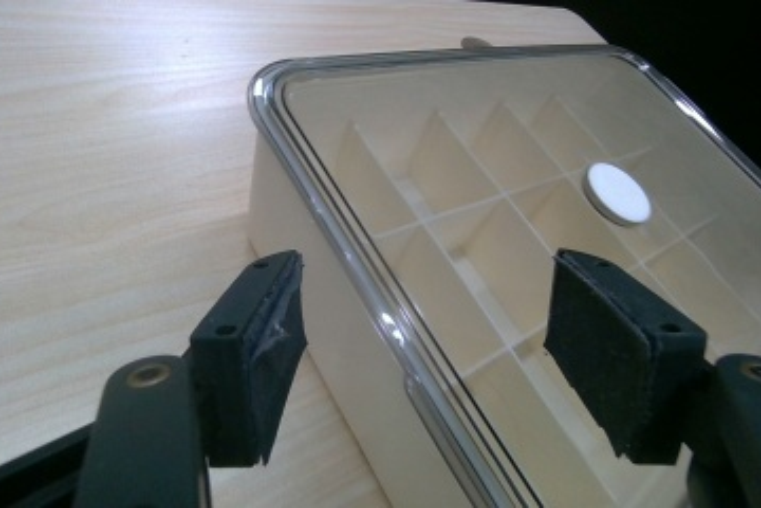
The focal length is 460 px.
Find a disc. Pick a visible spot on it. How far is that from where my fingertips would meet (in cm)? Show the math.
Where the fingertips would meet: at (421, 284), depth ~ 11.4 cm
Disc: at (616, 193), depth ~ 21.4 cm
Forward = object depth - fingertip depth = 21.4 - 11.4 = 10.0 cm
Right of the fingertips ~ 10.0 cm
Down from the fingertips ~ -3.6 cm
Straight-line distance = sqrt(forward**2 + right**2 + down**2) = sqrt(10.0**2 + 10.0**2 + (-3.6)**2) = 14.6 cm
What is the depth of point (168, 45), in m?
0.277
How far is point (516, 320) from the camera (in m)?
0.249
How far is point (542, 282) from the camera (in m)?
0.231
